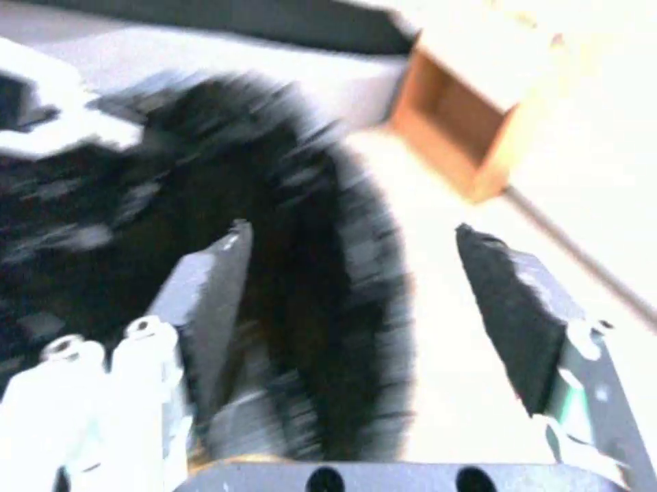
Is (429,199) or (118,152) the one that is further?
(429,199)

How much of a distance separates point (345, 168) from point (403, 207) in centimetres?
82.3

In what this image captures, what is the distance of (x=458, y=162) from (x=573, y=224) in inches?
17.23

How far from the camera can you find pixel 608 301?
1.083 metres

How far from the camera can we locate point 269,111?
0.809 ft

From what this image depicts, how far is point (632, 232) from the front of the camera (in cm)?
107.3

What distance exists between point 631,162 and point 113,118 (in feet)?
4.522

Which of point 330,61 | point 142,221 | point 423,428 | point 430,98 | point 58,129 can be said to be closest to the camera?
point 58,129

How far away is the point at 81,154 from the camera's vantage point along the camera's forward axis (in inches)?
8.66

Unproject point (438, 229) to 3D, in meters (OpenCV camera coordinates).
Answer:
(0.327, -0.040, 1.000)

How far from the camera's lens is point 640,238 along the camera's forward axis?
105.9 centimetres

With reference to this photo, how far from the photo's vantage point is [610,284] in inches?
44.22

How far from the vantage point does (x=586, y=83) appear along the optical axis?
1088 millimetres

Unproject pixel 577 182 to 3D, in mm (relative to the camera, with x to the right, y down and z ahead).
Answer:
(863, -168, 1154)

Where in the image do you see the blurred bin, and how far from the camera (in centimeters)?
[137,205], 25.9 centimeters

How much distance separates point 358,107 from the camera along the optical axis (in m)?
1.162

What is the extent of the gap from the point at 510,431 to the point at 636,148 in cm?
88.2

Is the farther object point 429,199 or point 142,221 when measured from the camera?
point 429,199
